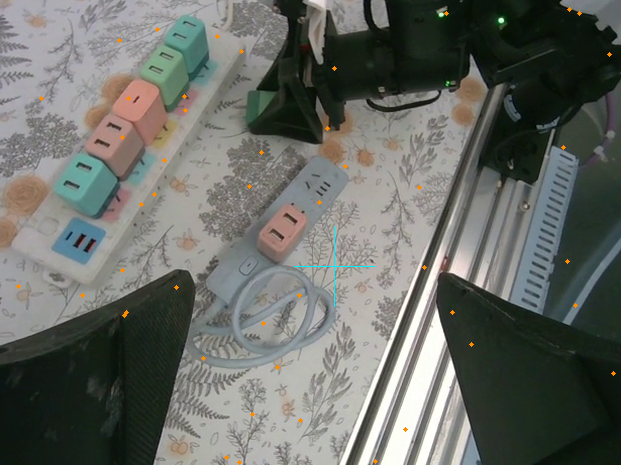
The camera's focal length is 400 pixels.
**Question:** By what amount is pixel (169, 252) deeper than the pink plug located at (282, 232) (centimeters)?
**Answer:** Approximately 5.6 centimeters

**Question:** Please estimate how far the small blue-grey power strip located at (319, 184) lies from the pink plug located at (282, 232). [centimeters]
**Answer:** Approximately 9.0 centimeters

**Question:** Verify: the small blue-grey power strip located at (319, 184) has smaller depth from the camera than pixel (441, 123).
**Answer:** Yes

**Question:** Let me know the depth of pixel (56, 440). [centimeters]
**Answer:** Approximately 7.3 centimeters

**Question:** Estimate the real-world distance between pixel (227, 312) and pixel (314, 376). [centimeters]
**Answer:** Approximately 10.1 centimeters

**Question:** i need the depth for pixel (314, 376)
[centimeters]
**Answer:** Approximately 36.6 centimeters

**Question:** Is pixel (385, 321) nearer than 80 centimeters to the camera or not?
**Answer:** Yes

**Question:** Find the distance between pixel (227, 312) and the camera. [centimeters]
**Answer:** Approximately 37.3 centimeters

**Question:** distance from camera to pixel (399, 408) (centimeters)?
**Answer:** Approximately 36.8 centimeters

